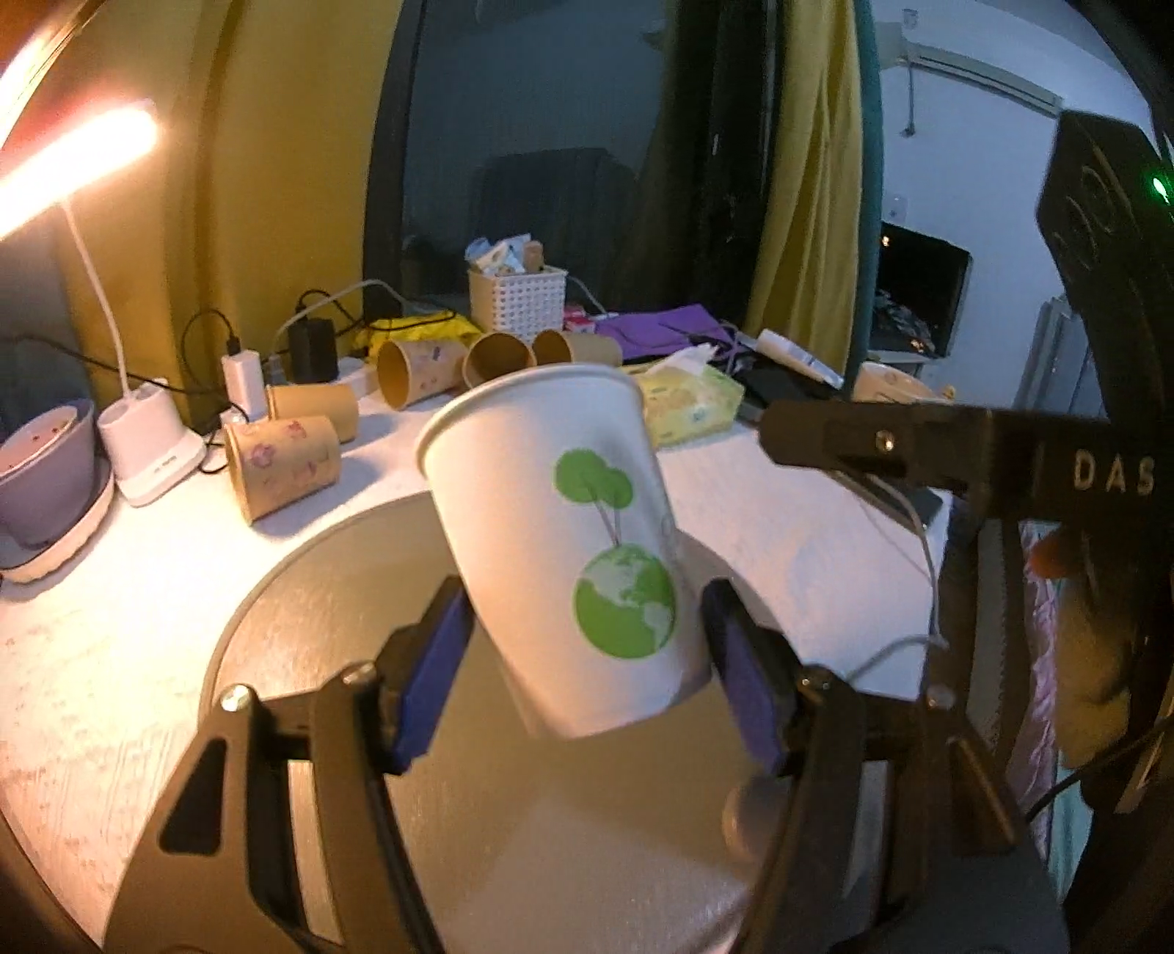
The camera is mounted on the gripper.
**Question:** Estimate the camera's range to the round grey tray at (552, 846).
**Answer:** About 5.1 inches

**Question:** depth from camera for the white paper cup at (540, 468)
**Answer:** About 3.9 inches

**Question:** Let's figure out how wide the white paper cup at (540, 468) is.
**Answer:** About 2.1 inches

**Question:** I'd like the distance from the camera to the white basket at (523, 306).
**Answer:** About 19.7 inches

